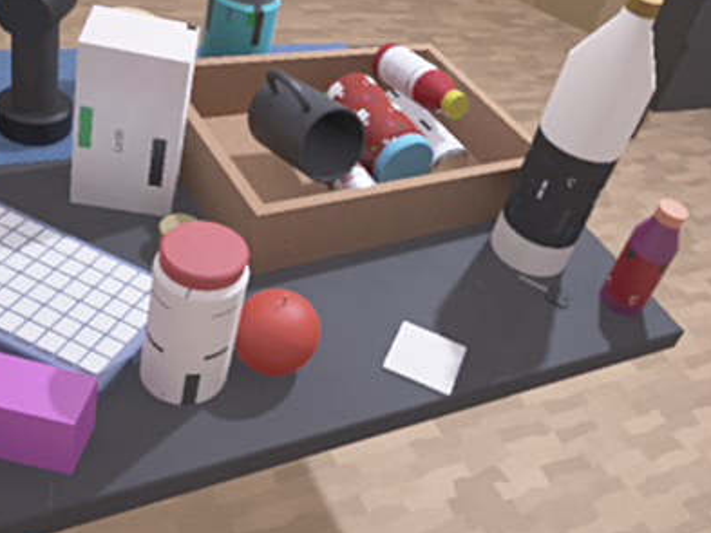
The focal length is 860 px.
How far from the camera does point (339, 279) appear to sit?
2.760ft

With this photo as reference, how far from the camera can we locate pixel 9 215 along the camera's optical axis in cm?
77.9

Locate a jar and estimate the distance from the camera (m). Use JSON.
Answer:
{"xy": [239, 13], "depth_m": 0.962}

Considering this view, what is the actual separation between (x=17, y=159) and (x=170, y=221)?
0.179 m

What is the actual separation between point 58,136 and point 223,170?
20.0cm

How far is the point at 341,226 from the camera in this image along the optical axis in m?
0.838

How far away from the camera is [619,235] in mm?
2148

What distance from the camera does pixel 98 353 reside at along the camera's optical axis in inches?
27.26

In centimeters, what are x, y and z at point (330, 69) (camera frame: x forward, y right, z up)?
(103.1, -3.1, 23.9)

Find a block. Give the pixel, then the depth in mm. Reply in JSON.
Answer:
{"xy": [28, 412], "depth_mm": 590}

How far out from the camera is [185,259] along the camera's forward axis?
2.000ft

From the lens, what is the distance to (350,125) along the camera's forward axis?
0.892 meters

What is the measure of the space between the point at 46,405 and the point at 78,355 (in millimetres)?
90

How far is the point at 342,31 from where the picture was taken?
2.630m

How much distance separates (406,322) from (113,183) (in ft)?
1.002

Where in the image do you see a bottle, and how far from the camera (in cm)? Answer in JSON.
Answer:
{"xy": [579, 140], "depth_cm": 80.5}

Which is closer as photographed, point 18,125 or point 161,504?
point 18,125

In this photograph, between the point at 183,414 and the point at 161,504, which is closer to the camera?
the point at 183,414

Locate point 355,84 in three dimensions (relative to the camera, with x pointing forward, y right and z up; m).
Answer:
(0.969, 0.000, 0.208)

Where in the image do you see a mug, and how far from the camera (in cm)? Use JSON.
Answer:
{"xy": [292, 120], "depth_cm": 84.9}
